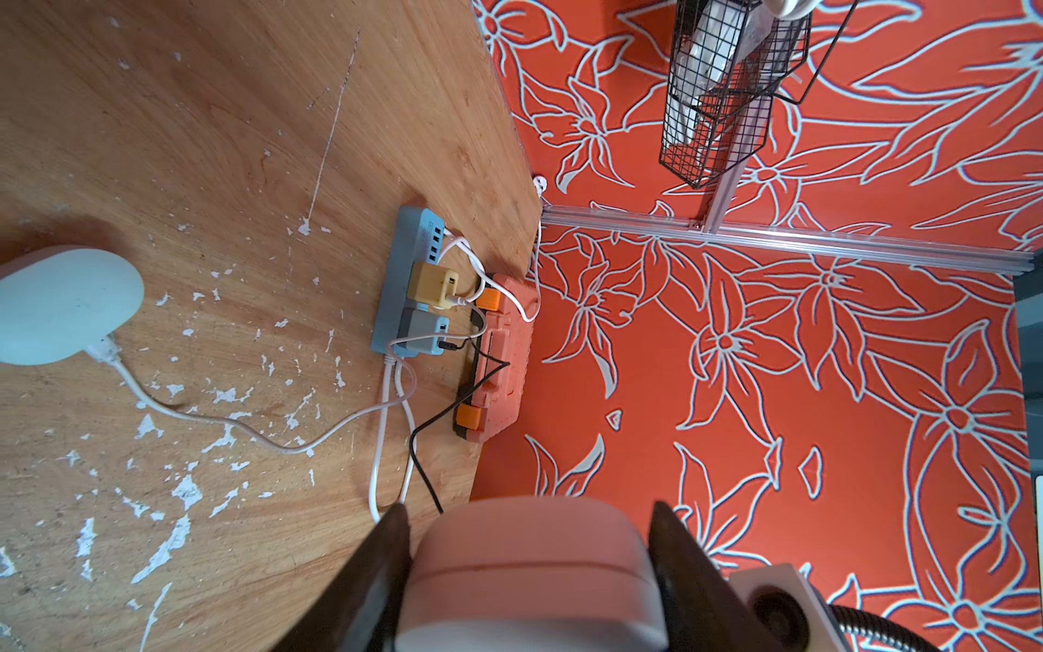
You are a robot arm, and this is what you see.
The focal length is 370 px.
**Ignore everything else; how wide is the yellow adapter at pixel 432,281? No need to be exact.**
2 inches.

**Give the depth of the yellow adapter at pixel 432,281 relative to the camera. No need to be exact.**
15 inches.

